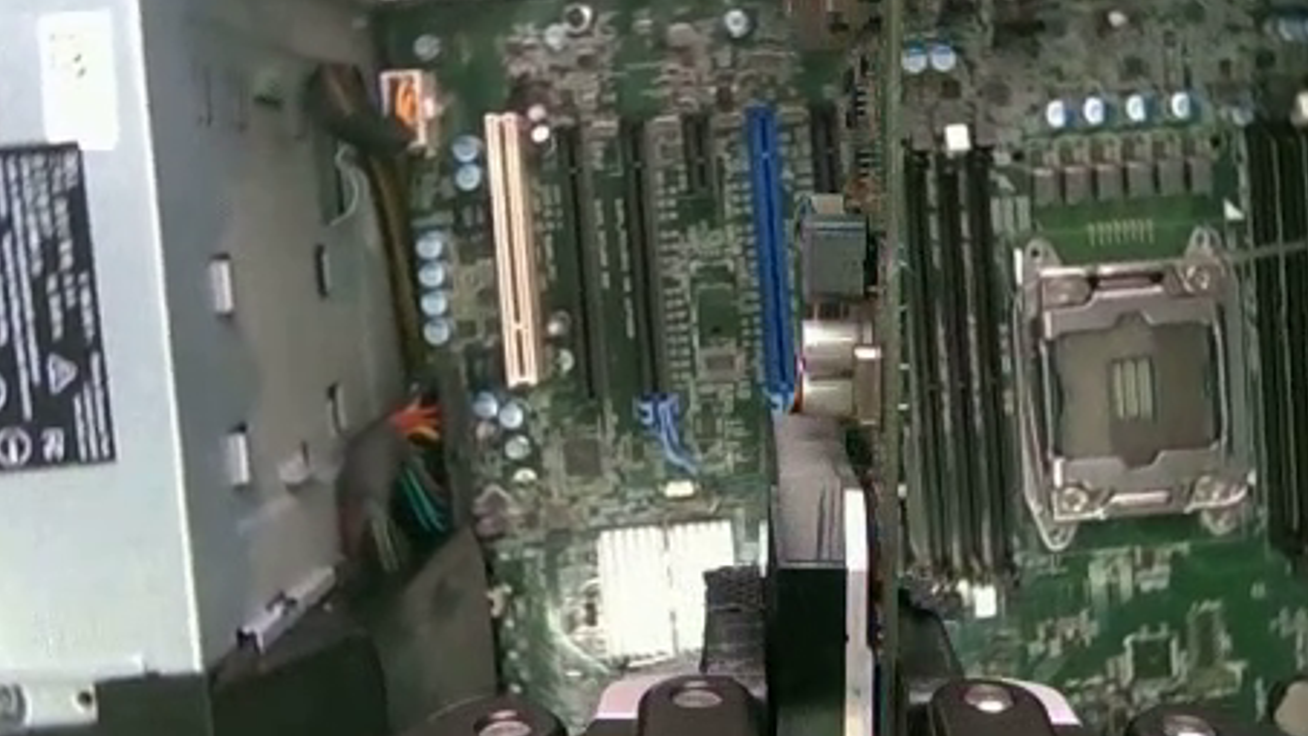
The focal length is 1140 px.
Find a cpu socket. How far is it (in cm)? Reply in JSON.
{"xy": [1127, 344], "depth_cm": 37.1}
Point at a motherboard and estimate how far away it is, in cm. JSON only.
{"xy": [1153, 422], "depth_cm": 37.3}
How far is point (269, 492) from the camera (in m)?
0.265
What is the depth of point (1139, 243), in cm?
37.3
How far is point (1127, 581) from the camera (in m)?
0.376
